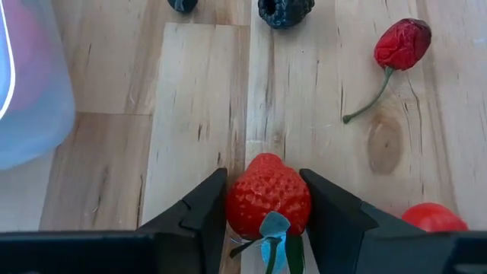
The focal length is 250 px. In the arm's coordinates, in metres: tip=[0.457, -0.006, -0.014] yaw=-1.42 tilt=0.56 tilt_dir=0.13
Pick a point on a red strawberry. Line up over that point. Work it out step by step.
Red strawberry: at (269, 189)
Going straight down, the gripper lands at: (268, 182)
Error right in the image ≈ -0.003 m
Error up in the image ≈ -0.004 m
Image right, in the arm's axes = (cos(yaw), sin(yaw)) = (cos(-1.42), sin(-1.42)) = (0.150, -0.989)
Image up, in the arm's axes = (-sin(yaw), cos(yaw)) = (0.989, 0.150)
Move = error right × image right + error up × image up = -0.003 × (0.150, -0.989) + (-0.004) × (0.989, 0.150) = (-0.004, 0.002) m
New position = tip + move = (0.457, -0.006) + (-0.004, 0.002) = (0.453, -0.004) m
Distance to move = √((-0.004)² + 0.002²) = 0.004 m
Lined up to begin with (within 0.02 m)? 0.004 < 0.02, so yes
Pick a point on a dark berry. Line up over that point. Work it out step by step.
Dark berry: at (283, 12)
Going straight down, the gripper lands at: (268, 182)
Error right in the image ≈ 0.007 m
Error up in the image ≈ 0.075 m
Image right, in the arm's axes = (cos(yaw), sin(yaw)) = (cos(-1.42), sin(-1.42)) = (0.150, -0.989)
Image up, in the arm's axes = (-sin(yaw), cos(yaw)) = (0.989, 0.150)
Move = error right × image right + error up × image up = 0.007 × (0.150, -0.989) + 0.075 × (0.989, 0.150) = (0.075, 0.004) m
New position = tip + move = (0.457, -0.006) + (0.075, 0.004) = (0.532, -0.002) m
Distance to move = √(0.075² + 0.004²) = 0.075 m
Lined up to begin with (within 0.02 m)? 0.075 ≥ 0.02, so no
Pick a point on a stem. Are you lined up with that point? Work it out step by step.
Stem: at (389, 69)
Going straight down, the gripper lands at: (268, 182)
Error right in the image ≈ 0.060 m
Error up in the image ≈ 0.054 m
Image right, in the arm's axes = (cos(yaw), sin(yaw)) = (cos(-1.42), sin(-1.42)) = (0.150, -0.989)
Image up, in the arm's axes = (-sin(yaw), cos(yaw)) = (0.989, 0.150)
Move = error right × image right + error up × image up = 0.060 × (0.150, -0.989) + 0.054 × (0.989, 0.150) = (0.062, -0.051) m
New position = tip + move = (0.457, -0.006) + (0.062, -0.051) = (0.519, -0.057) m
Distance to move = √(0.062² + (-0.051)²) = 0.080 m
Lined up (within 0.02 m)? 0.080 ≥ 0.02, so no
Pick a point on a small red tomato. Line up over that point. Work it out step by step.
Small red tomato: at (428, 215)
Going straight down, the gripper lands at: (268, 182)
Error right in the image ≈ 0.062 m
Error up in the image ≈ -0.014 m
Image right, in the arm's axes = (cos(yaw), sin(yaw)) = (cos(-1.42), sin(-1.42)) = (0.150, -0.989)
Image up, in the arm's axes = (-sin(yaw), cos(yaw)) = (0.989, 0.150)
Move = error right × image right + error up × image up = 0.062 × (0.150, -0.989) + (-0.014) × (0.989, 0.150) = (-0.005, -0.063) m
New position = tip + move = (0.457, -0.006) + (-0.005, -0.063) = (0.452, -0.069) m
Distance to move = √((-0.005)² + (-0.063)²) = 0.063 m
Lined up to begin with (within 0.02 m)? 0.063 ≥ 0.02, so no
